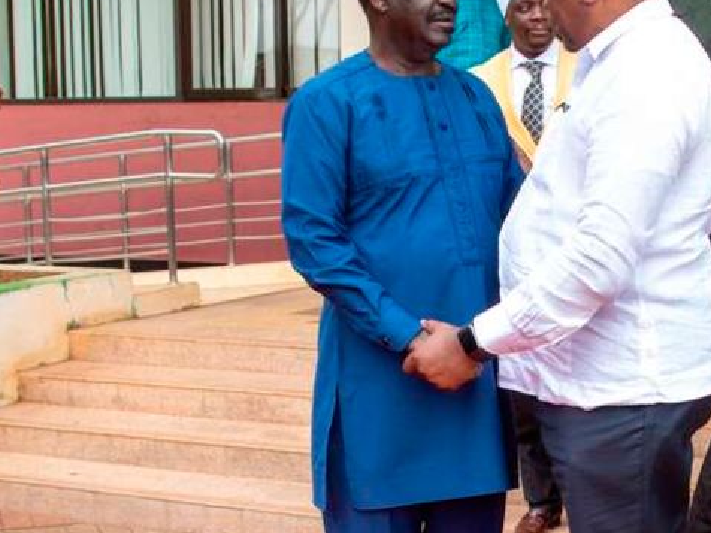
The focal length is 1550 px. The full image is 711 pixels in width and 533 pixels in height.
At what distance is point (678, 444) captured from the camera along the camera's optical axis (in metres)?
3.36

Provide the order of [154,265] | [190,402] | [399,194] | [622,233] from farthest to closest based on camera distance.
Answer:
[154,265] > [190,402] > [399,194] > [622,233]

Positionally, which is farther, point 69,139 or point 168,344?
point 69,139

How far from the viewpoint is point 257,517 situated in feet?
21.7

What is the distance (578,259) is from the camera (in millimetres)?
3182

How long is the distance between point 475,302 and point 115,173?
926 cm

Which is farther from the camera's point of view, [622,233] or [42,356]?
[42,356]

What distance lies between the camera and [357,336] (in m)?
3.78

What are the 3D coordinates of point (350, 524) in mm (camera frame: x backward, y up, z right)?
(-3842, -637, -12)

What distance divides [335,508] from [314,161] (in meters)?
0.87

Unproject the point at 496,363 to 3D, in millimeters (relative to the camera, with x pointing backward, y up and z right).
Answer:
(-3817, -240, 348)

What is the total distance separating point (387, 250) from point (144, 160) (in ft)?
30.1

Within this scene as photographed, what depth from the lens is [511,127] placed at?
5863 millimetres

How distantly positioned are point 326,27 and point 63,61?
8.97 ft

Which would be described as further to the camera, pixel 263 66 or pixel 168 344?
pixel 263 66

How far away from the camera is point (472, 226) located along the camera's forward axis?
150 inches

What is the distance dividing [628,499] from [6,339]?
556cm

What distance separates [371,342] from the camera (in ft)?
12.3

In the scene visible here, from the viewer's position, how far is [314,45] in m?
12.3

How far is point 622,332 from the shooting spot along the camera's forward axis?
3.34 meters

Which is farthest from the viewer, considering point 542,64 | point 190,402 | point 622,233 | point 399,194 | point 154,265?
point 154,265

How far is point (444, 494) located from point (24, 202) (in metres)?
8.01

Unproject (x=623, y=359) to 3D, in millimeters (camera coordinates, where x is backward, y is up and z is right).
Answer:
(-3340, -202, 583)
